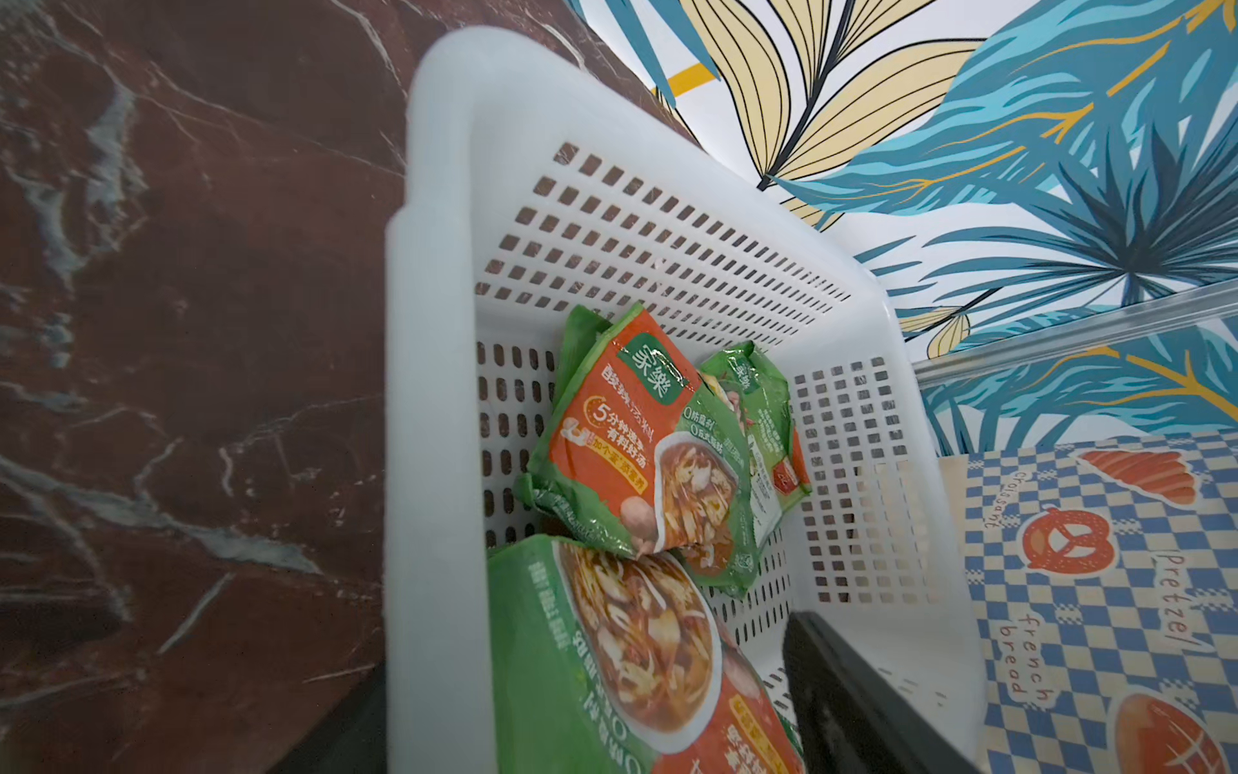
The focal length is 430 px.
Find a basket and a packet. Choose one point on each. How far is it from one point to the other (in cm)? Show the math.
Basket: at (565, 205), depth ≈ 15.8 cm
Packet: at (638, 466), depth ≈ 19.9 cm
Offset in the image plane ≈ 10.0 cm
Depth offset = 19.9 − 15.8 = 4.1 cm
Straight-line distance = √(offset in the image plane² + depth offset²) = √(10.0² + 4.1²) = 10.8 cm
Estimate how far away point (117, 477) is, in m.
0.122
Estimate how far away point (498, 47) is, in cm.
11.4
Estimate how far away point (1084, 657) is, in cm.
25.6
